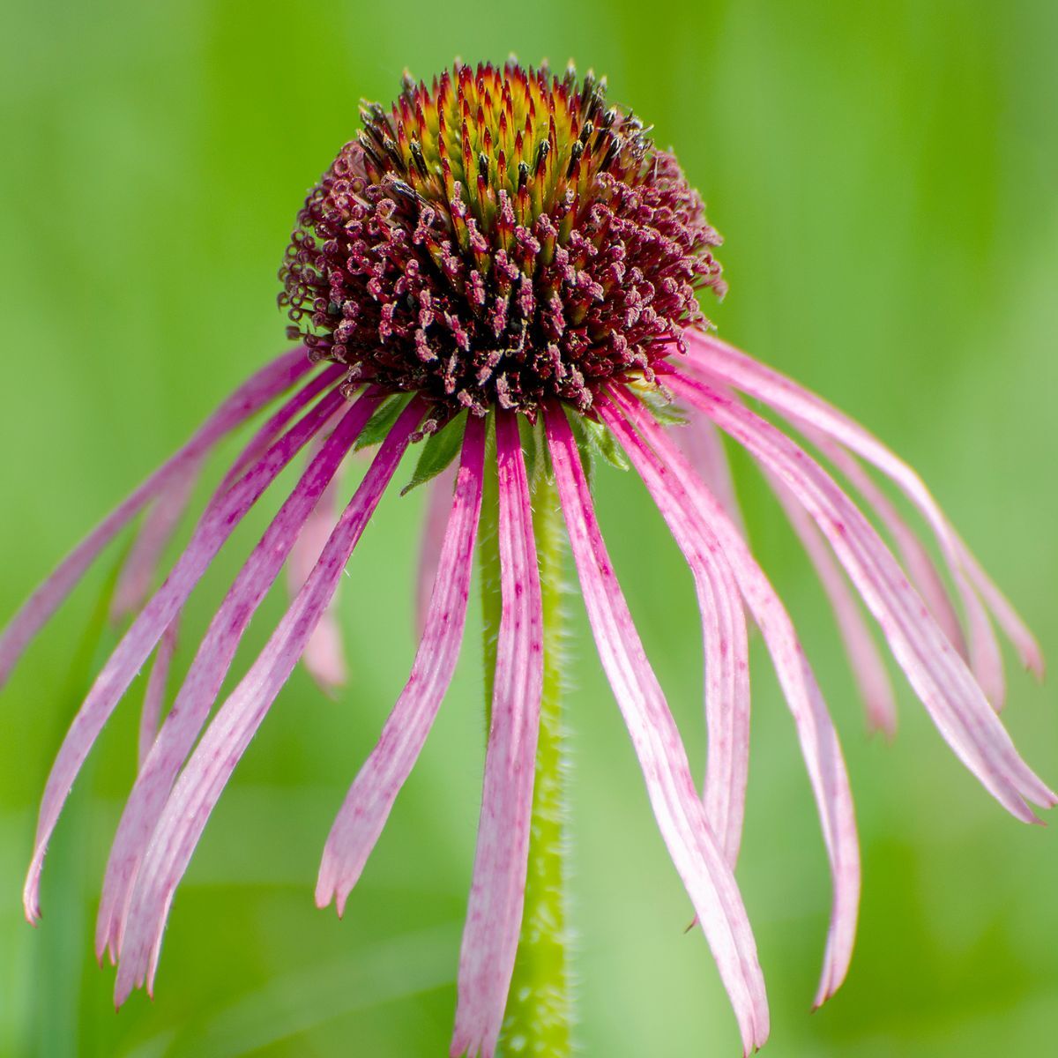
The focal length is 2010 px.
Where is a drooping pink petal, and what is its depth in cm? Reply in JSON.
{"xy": [661, 746], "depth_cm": 12.3}
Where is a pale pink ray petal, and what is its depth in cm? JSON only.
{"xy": [793, 691], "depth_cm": 13.1}
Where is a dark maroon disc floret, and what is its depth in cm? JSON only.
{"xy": [498, 243], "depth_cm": 14.1}
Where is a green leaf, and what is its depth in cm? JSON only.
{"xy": [438, 451], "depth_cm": 13.7}
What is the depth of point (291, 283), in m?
0.15
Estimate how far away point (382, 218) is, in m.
0.14
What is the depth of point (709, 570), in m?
0.13
